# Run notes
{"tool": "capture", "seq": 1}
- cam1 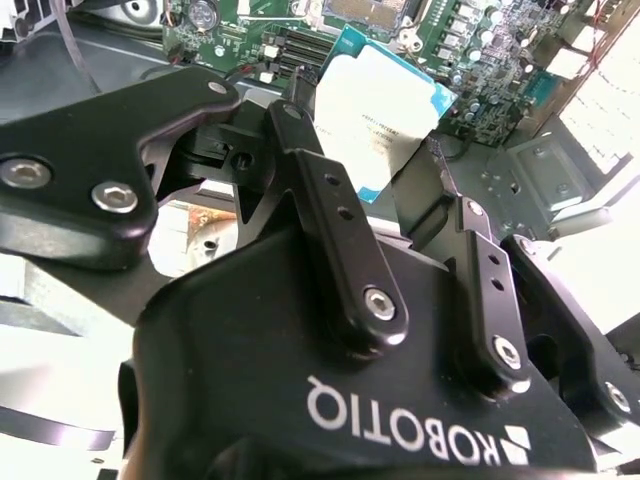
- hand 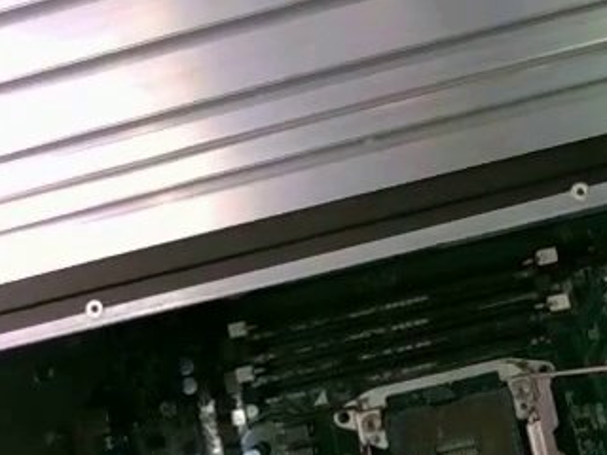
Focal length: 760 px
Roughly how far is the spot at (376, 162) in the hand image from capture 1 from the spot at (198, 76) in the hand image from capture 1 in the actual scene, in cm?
10.5 cm
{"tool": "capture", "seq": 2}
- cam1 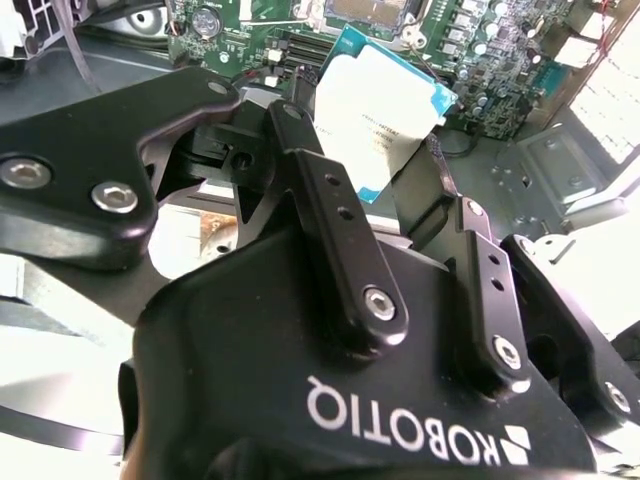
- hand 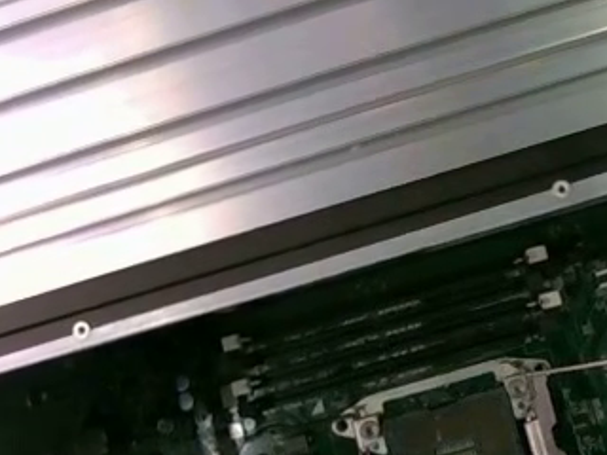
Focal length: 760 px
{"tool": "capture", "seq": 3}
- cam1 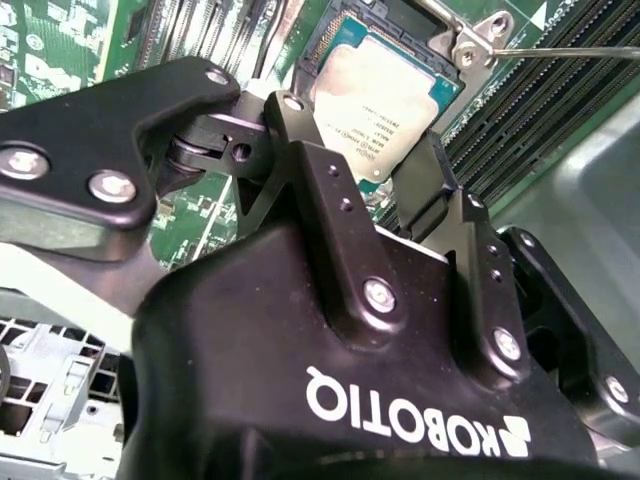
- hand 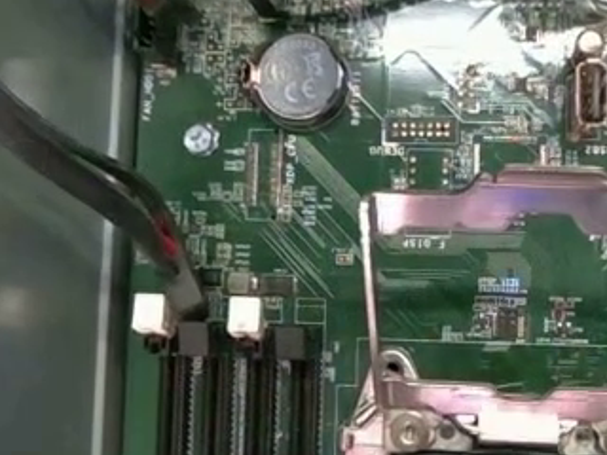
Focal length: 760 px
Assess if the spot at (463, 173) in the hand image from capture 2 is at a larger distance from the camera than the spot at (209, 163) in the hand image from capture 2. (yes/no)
no
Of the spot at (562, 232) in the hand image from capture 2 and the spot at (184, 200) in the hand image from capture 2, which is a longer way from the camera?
the spot at (184, 200) in the hand image from capture 2
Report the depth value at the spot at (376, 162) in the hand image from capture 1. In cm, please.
37.8 cm
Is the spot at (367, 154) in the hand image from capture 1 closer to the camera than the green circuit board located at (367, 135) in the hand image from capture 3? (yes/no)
no
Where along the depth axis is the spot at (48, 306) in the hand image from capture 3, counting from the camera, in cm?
15.8 cm
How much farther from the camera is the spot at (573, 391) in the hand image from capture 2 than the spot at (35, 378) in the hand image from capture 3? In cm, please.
17.3 cm
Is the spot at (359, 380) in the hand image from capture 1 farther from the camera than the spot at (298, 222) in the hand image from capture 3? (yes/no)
yes
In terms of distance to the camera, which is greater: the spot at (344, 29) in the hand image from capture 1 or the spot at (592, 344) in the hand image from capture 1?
the spot at (344, 29) in the hand image from capture 1
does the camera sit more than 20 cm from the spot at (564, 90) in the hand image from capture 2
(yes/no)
yes
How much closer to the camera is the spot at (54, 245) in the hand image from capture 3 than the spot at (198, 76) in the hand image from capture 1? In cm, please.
24.3 cm
